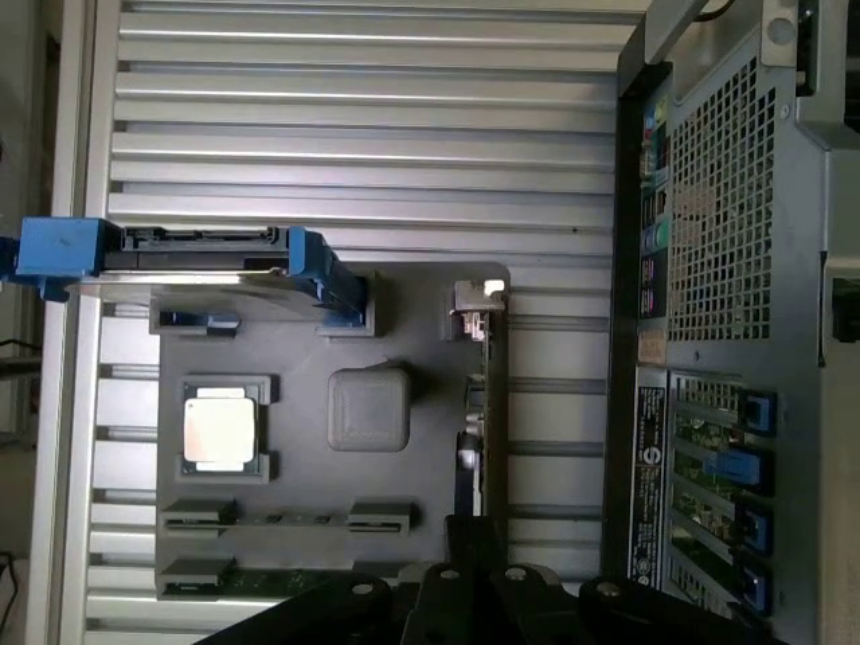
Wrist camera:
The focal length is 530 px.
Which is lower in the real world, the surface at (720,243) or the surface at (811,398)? The one that's lower is the surface at (720,243).
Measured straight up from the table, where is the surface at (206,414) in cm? Measured up from the table, the surface at (206,414) is at 2.2 centimeters.
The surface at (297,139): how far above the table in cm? Relative to the table, the height of the surface at (297,139) is 0.0 centimeters.
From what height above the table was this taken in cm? The camera is 33.5 centimeters above the table.
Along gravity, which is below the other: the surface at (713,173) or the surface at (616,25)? Of the surface at (713,173) and the surface at (616,25), the surface at (616,25) is lower.
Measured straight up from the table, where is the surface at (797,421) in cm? Relative to the table, the height of the surface at (797,421) is 16.1 centimeters.
